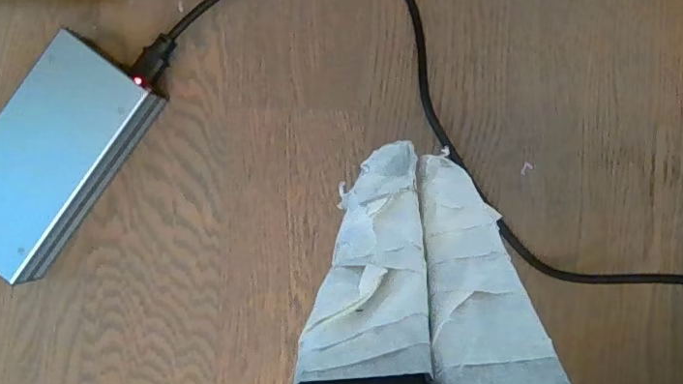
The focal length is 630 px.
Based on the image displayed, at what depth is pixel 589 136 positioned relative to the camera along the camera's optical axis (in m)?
0.56

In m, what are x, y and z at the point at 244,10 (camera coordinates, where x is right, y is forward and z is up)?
(-0.089, 0.587, 0.170)

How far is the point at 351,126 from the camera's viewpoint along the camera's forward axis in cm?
57.8

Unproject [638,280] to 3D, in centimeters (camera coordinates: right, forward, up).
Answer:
(27.0, 55.9, -8.0)

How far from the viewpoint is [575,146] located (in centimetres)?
56.5

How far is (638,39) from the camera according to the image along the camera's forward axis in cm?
56.1

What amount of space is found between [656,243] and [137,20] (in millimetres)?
520

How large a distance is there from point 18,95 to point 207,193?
0.18 metres

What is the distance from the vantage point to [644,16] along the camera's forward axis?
561mm

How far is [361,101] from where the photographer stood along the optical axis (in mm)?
578

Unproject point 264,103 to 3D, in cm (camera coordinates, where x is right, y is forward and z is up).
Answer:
(-7.0, 58.4, 8.3)

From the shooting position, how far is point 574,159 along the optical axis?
0.57 m

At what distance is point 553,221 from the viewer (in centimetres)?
56.7

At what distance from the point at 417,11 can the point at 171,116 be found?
24.8cm

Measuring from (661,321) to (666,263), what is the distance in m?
0.05

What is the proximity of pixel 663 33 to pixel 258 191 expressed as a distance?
395 mm

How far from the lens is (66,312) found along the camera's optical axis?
59.4 centimetres

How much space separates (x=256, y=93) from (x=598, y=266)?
351mm
